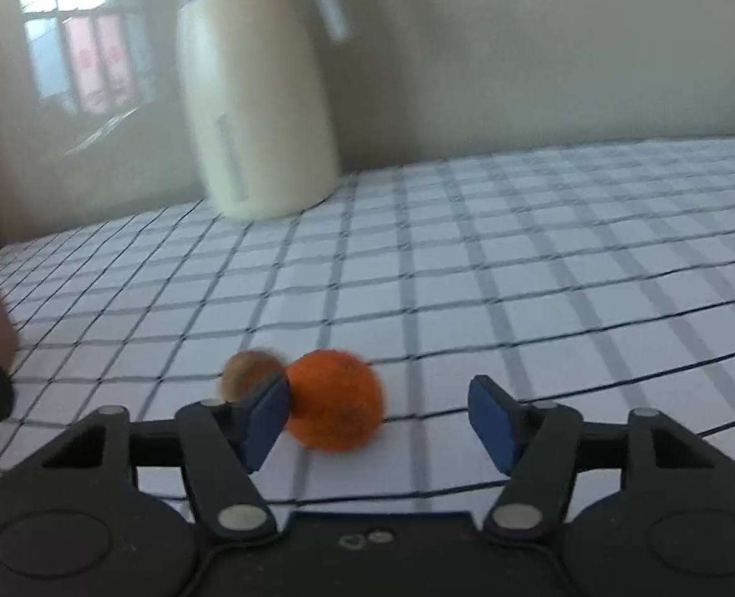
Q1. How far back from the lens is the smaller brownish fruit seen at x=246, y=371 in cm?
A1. 19.5

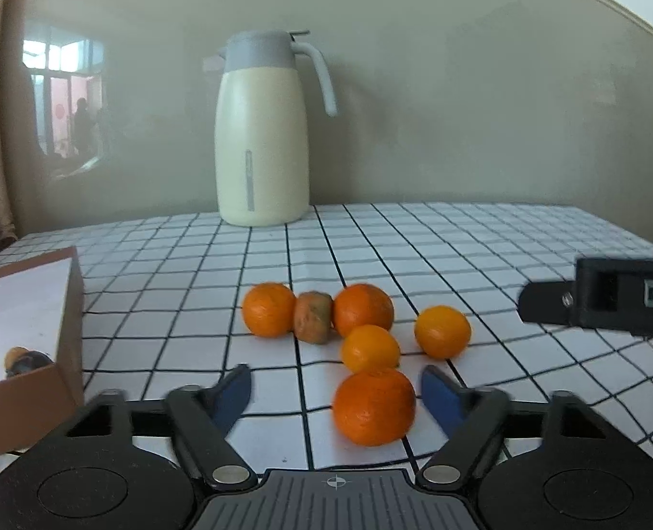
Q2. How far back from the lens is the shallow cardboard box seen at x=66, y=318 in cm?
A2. 18.3

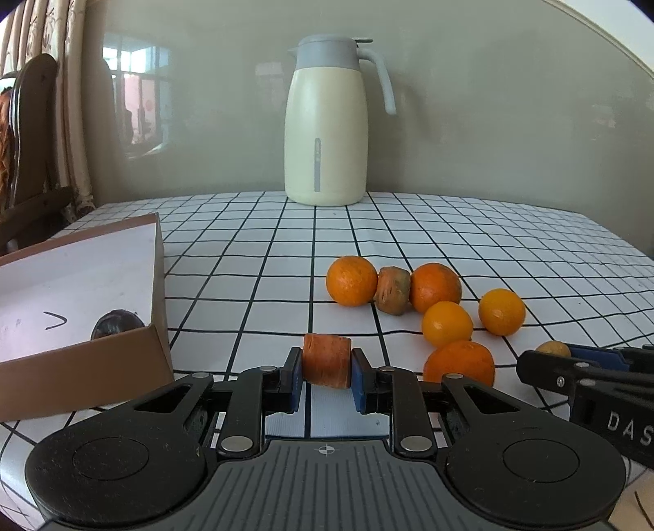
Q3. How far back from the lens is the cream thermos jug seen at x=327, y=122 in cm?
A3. 39.1

